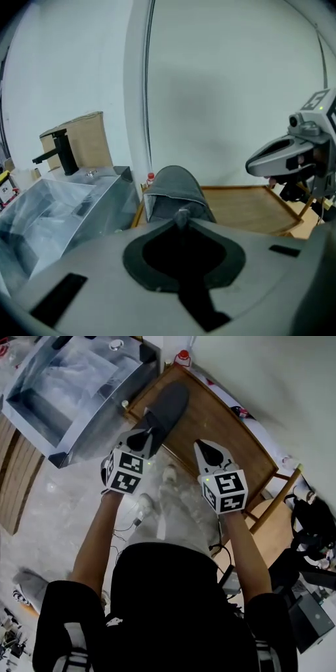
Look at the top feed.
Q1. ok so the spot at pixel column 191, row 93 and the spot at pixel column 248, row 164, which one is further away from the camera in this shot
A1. the spot at pixel column 191, row 93

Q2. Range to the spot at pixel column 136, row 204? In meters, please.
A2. 0.406 metres

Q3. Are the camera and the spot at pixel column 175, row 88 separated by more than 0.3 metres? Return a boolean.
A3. true

